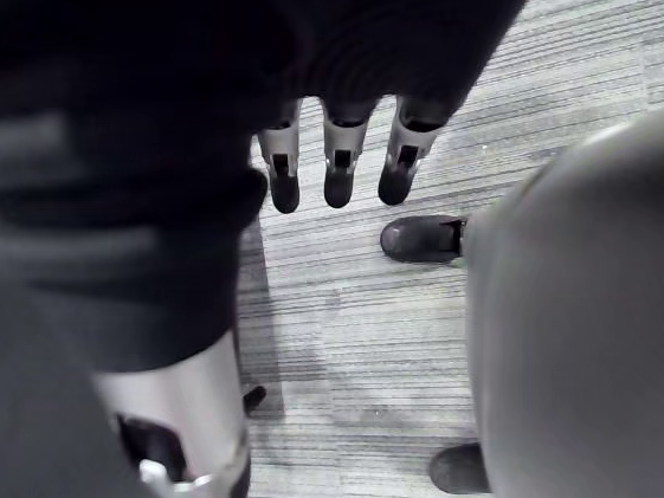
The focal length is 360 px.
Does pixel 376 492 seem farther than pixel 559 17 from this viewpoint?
Yes

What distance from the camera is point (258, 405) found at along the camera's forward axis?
2.040 feet

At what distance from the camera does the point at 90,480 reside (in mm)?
250

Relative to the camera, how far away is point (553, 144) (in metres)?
0.490

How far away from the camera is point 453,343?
20.79 inches

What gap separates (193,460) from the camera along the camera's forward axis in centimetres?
6.8

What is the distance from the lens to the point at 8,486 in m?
0.201

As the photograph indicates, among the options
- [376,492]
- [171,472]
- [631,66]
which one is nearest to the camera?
[171,472]

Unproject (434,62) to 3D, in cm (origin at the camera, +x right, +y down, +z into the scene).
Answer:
(2.2, -4.0, 7.7)

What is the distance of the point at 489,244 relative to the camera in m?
0.177

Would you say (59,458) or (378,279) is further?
(378,279)

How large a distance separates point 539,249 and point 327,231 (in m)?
0.460

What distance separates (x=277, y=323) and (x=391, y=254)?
229 millimetres

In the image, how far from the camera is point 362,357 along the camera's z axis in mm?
565

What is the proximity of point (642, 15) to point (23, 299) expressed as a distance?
717mm

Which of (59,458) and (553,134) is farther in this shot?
(553,134)

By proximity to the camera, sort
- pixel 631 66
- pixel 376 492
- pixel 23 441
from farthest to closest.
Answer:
pixel 376 492 → pixel 631 66 → pixel 23 441

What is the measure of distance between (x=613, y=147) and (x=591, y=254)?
0.038 metres

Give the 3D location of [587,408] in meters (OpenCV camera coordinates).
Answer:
(0.061, 0.038, 0.087)

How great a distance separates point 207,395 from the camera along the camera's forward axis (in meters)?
0.069

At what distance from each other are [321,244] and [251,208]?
509mm

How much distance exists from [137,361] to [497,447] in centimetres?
10.5

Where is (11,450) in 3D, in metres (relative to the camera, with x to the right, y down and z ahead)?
(-0.196, 0.123, 0.206)
